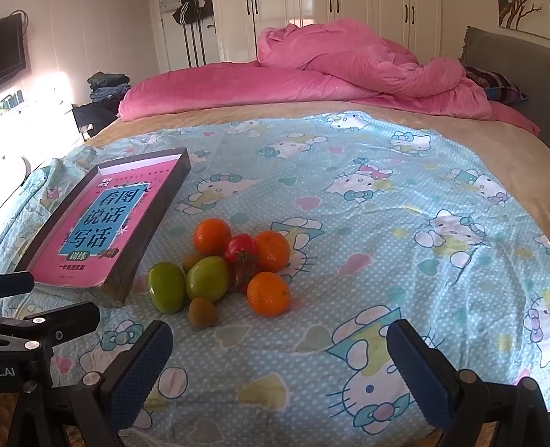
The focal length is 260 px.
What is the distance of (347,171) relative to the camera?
0.39 metres

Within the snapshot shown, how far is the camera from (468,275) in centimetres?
22.2

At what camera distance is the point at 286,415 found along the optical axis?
0.15 meters

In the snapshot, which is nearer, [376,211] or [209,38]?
[376,211]

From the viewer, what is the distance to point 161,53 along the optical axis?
2.66 m

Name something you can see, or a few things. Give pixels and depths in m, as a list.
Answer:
- rumpled pink duvet [326, 76]: 0.736 m
- shallow grey tray [157, 205]: 0.324 m

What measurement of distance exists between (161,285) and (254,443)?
6.32 inches

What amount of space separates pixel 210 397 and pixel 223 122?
23.70 inches

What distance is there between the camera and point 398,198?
0.33m

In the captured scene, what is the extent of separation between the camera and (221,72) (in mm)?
841

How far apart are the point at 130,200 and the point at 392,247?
383 millimetres

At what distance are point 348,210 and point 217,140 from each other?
1.137ft

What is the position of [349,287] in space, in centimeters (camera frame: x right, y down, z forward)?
(6.9, 5.8, 22.6)

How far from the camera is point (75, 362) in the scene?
0.18 meters

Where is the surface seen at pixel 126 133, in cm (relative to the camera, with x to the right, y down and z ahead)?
(-46.7, -29.3, 68.4)

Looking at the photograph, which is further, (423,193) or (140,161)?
(140,161)

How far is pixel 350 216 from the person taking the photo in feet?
1.02

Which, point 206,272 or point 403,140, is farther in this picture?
point 403,140
